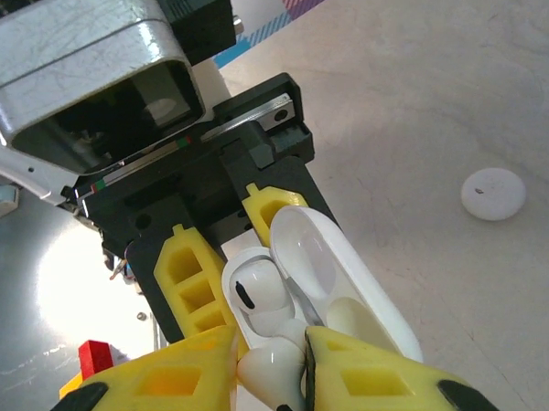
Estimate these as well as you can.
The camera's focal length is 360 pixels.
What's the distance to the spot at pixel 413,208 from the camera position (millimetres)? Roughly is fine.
Roughly 364 mm from the viewpoint.

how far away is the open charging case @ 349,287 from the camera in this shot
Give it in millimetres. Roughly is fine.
I'd estimate 91 mm.

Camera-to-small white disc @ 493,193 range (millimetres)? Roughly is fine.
318 mm or so.

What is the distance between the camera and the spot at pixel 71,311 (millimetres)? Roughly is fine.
The spot at pixel 71,311 sits about 528 mm away.

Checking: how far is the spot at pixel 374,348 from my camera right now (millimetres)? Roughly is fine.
76 mm.

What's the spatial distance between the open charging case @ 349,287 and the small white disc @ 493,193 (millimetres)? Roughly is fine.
~287 mm

